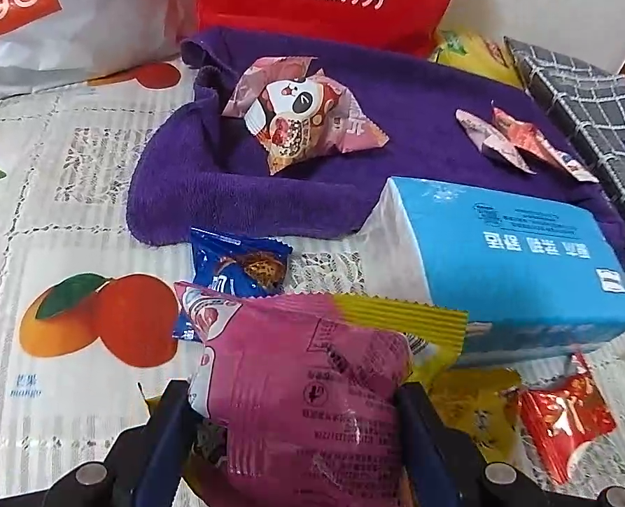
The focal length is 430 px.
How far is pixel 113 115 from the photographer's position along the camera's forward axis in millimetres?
287

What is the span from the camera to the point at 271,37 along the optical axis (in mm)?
345

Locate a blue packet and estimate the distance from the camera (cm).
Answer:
(239, 271), 20.5 cm

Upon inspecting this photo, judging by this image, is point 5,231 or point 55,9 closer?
point 5,231

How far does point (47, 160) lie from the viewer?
245mm

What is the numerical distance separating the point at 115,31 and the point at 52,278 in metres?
0.217

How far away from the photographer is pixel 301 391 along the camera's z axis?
97mm

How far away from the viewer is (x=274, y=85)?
9.88 inches

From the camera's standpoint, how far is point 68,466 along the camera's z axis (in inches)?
5.58

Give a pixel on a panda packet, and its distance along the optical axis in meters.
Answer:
(302, 117), 0.245 meters

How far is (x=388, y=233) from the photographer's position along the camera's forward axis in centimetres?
21.3

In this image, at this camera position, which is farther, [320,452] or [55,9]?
[55,9]

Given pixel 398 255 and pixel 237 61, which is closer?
pixel 398 255

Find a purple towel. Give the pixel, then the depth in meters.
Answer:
[232, 187], 0.214 meters

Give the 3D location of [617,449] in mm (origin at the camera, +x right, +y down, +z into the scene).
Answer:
(195, 119, 200)

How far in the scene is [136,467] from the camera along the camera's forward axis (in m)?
0.071

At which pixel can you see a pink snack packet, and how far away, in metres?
(302, 355), 0.103 metres

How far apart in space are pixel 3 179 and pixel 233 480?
25.1 centimetres

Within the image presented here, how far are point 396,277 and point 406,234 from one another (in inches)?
0.87

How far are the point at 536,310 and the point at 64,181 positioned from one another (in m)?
0.276

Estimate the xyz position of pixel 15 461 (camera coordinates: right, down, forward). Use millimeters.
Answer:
(-127, 87, 135)
